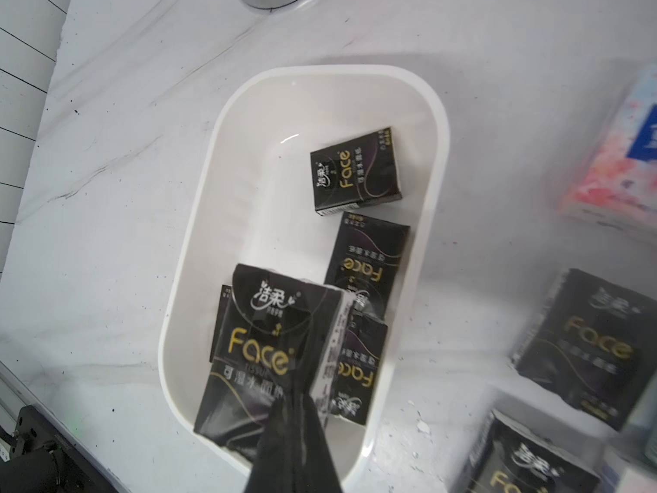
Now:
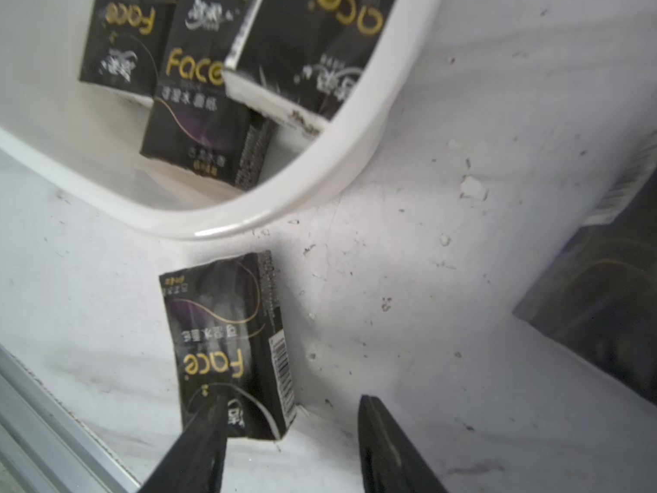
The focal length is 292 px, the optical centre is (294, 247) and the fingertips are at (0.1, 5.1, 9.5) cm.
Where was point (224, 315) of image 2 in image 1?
out of view
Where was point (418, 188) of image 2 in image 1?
[397, 424]
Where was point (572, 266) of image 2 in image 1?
[462, 484]
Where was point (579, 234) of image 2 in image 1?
[467, 464]
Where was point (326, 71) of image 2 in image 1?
[342, 400]
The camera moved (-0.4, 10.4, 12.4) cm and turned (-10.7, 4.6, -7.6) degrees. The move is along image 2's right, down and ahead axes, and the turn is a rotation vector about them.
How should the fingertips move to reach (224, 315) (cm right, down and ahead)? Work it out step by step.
In image 1: out of view, so can't triangulate
Depth by eye: about 10.8 cm
Right of the camera = (x - centre x) * depth / focal length = (224 - 294) * 10.8 / 292 = -2.6 cm
Down from the camera = (y - centre y) * depth / focal length = (315 - 247) * 10.8 / 292 = 2.5 cm
Offset = (right, down, depth) - fingertips = (-2.6, 2.5, 10.8) - (0.1, 5.1, 9.5) = (-2.7, -2.6, 1.3) cm
If I closed now, would that point be between the fingertips? no
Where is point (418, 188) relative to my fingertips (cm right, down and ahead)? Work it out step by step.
In image 1: (397, 424)
Lens distortion: small, but non-square pixels can throw off triangulation
Depth by eye: about 10.7 cm
Right of the camera: about 4.6 cm
Down from the camera: about -2.0 cm
Offset = (right, down, depth) - fingertips = (4.6, -2.0, 10.7) - (0.1, 5.1, 9.5) = (4.5, -7.1, 1.2) cm
If I closed now, would that point be between the fingertips? no
